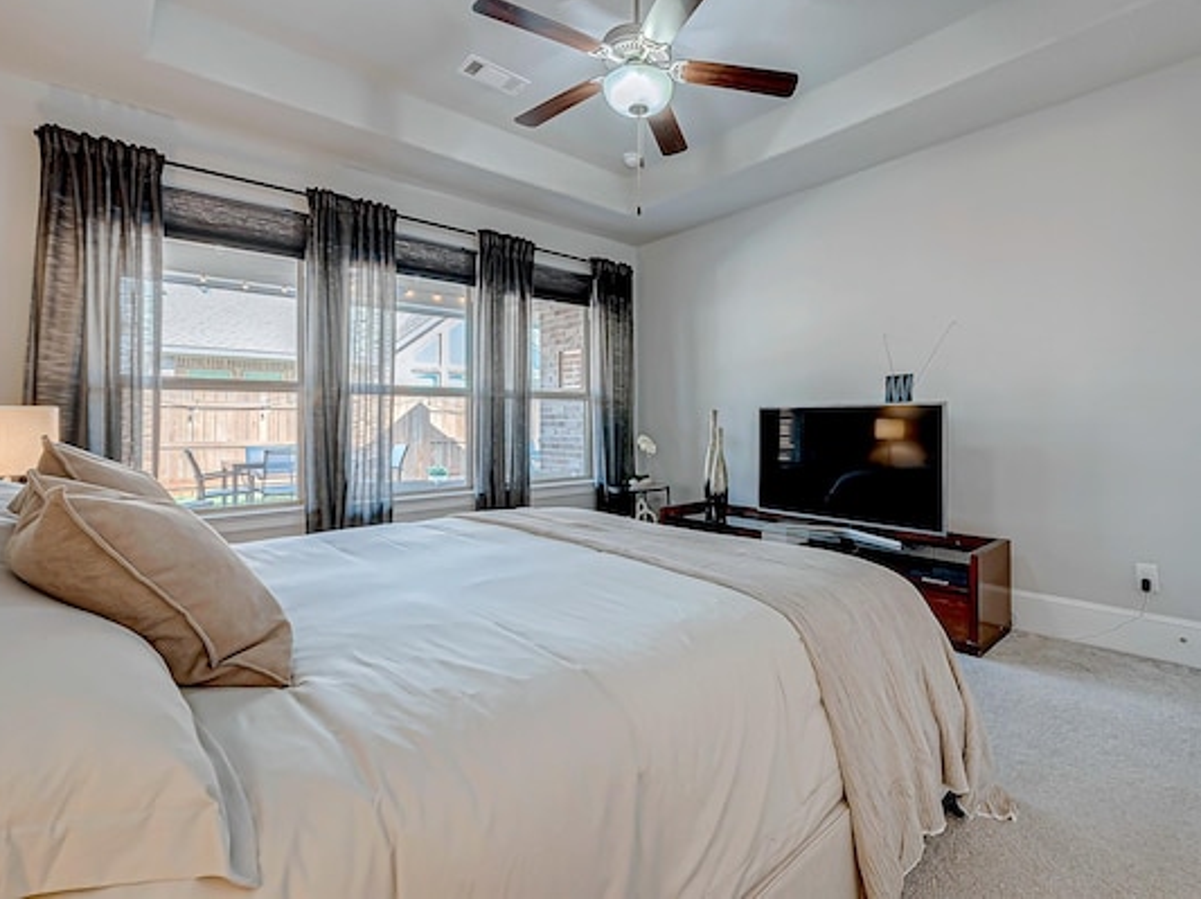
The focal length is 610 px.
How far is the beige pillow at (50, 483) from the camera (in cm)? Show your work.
Edge pixels: (15, 517), (137, 495)
Actual span ~ 20.2 cm
Span in pixels = sqrt((137 - 15)**2 + (517 - 495)**2) = 124 px
Distance from the camera = focal length * actual span / span in pixels = 610 * 20.2 / 124 = 99.4 cm
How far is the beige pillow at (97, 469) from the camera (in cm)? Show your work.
Edge pixels: (40, 454), (173, 498)
Actual span ~ 30.7 cm
Span in pixels = sqrt((173 - 40)**2 + (498 - 454)**2) = 140 px
Distance from the camera = focal length * actual span / span in pixels = 610 * 30.7 / 140 = 133.8 cm
